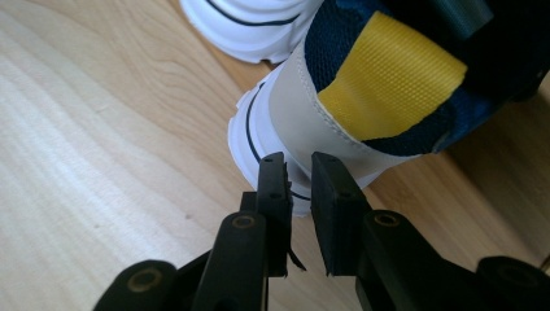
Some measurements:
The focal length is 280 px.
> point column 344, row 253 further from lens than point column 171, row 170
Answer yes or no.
no
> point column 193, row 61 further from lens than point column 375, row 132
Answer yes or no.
yes
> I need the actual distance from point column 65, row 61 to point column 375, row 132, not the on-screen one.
17.5 centimetres
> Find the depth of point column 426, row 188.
18.1 centimetres
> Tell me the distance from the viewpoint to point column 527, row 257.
18.4 centimetres
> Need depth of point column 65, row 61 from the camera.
16.2 centimetres
